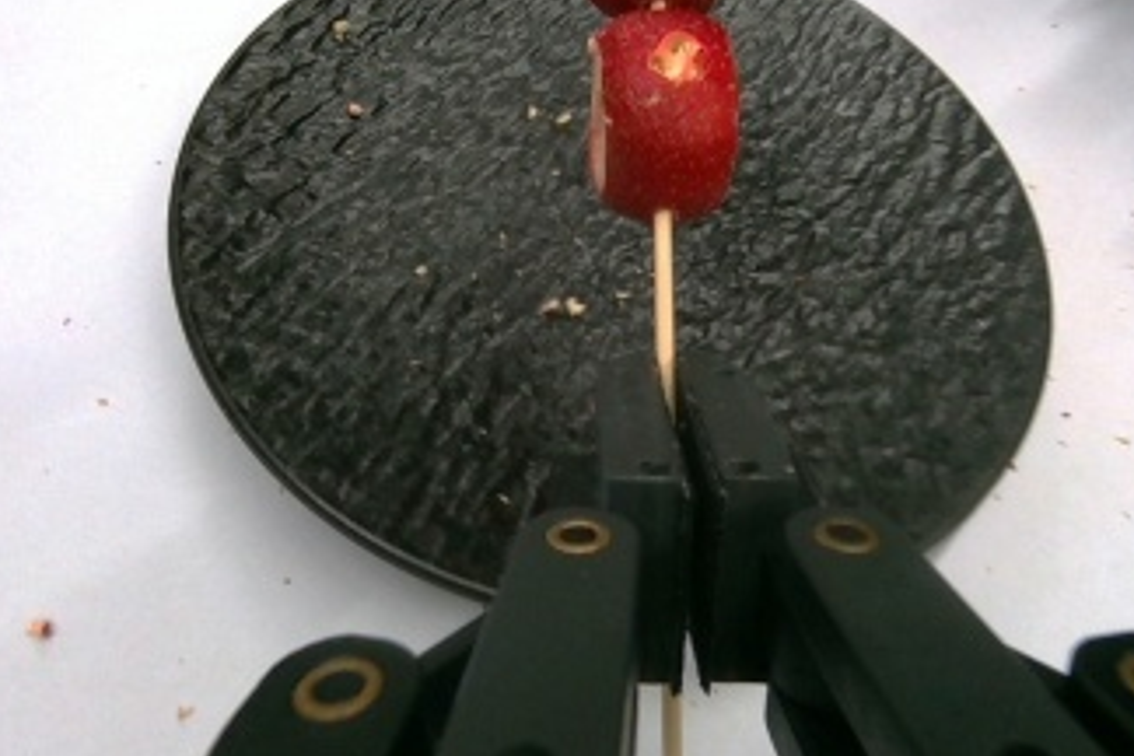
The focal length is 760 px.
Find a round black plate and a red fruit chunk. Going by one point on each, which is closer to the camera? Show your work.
Round black plate: pixel (390, 218), depth ≈ 18.2 cm
Red fruit chunk: pixel (663, 103), depth ≈ 9.3 cm
Compare the depths: 9.3 < 18.2
Closer: red fruit chunk
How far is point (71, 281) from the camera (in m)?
0.177
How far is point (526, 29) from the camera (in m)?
0.216
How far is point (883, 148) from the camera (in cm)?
20.9
